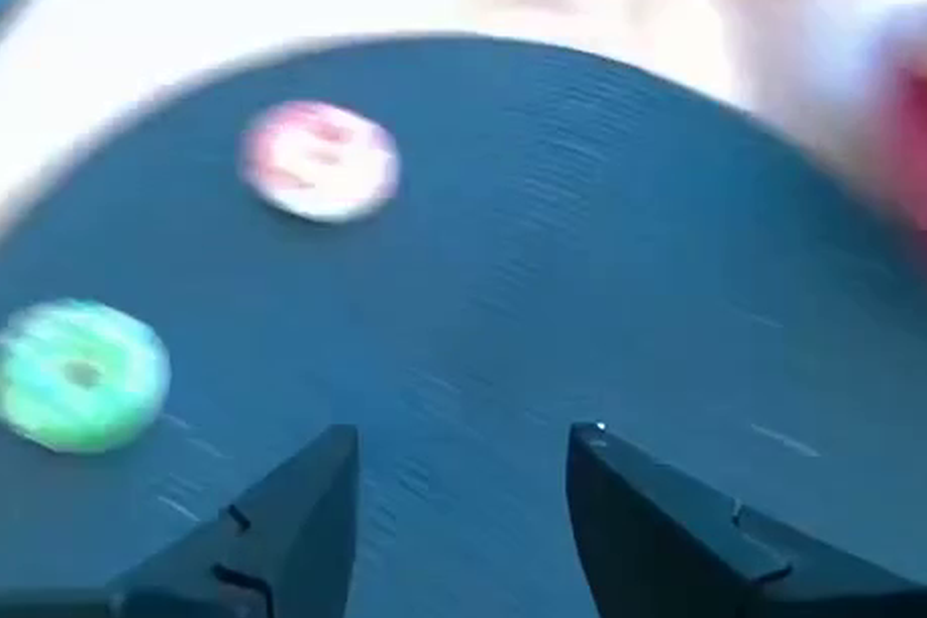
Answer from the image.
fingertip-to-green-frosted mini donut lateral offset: Left: 122mm
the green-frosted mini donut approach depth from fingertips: 108mm
